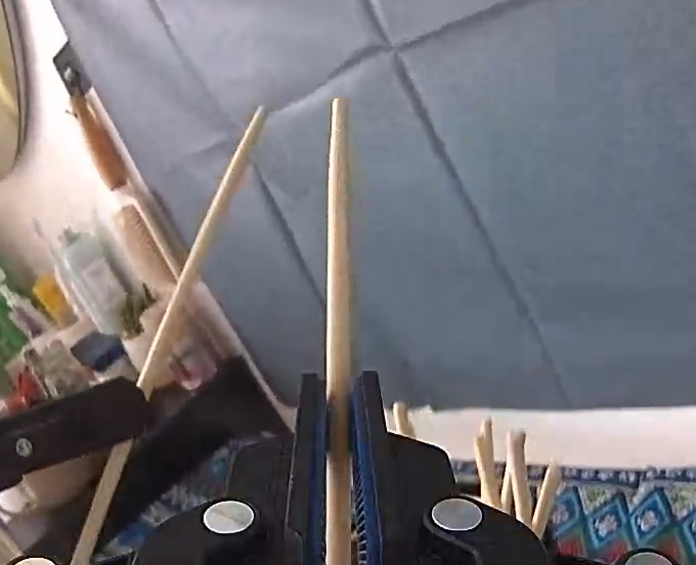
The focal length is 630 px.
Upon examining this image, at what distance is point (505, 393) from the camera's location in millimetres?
514

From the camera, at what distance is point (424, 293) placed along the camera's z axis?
1.647ft

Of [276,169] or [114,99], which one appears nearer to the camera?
[276,169]

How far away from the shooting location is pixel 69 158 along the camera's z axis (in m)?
0.730

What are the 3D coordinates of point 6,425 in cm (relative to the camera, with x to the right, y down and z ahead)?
(-9.7, 4.3, 16.0)

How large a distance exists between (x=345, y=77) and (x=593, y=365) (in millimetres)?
276

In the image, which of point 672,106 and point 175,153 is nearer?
point 672,106

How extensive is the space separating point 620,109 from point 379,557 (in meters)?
0.316

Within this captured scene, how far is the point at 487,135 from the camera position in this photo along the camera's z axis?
1.264ft

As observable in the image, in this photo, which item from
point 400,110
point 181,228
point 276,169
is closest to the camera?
point 400,110

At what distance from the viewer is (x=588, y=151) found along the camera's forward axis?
1.150 feet

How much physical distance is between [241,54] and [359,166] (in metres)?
0.133

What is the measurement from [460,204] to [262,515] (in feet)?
1.207

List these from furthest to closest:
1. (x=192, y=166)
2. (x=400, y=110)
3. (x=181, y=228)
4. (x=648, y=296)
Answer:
(x=181, y=228) → (x=192, y=166) → (x=400, y=110) → (x=648, y=296)

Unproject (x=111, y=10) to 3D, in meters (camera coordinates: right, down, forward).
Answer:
(-0.229, -0.260, 0.539)

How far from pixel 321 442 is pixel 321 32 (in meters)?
0.373

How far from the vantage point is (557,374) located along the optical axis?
467mm

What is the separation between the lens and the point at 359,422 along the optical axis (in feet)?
0.353

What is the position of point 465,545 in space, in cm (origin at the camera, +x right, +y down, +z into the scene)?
(1.5, 3.4, 7.5)

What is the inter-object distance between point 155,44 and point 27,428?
45.7cm

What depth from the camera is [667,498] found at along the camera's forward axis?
1.150 feet

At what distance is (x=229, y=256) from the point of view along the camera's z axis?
2.100 ft

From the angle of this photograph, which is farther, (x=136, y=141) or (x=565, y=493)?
(x=136, y=141)
